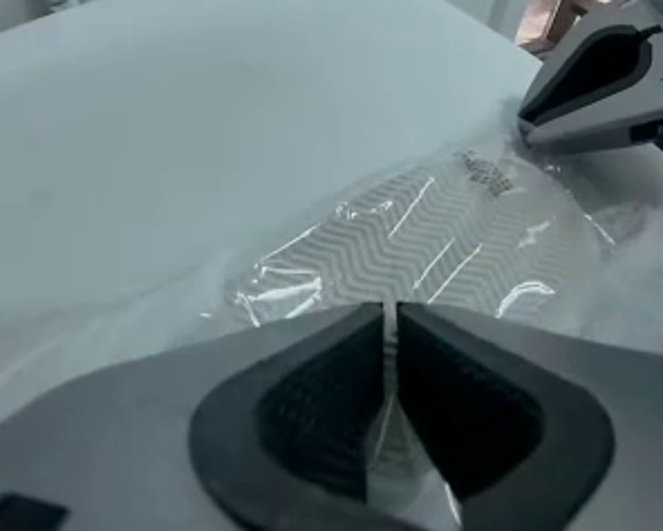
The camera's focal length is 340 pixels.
- the spot at pixel 393,90 camera depth: 20.8 cm
- true distance the spot at pixel 113,115 to the spot at pixel 312,90: 13.6 cm
- Distance (the spot at pixel 256,200, the spot at pixel 247,34): 17.7 cm
- measured distance the spot at pixel 572,196 to the spot at pixel 393,90: 13.8 cm
- depth at the spot at pixel 601,332: 14.4 cm
- the spot at pixel 572,196 z distance from camera: 16.7 cm
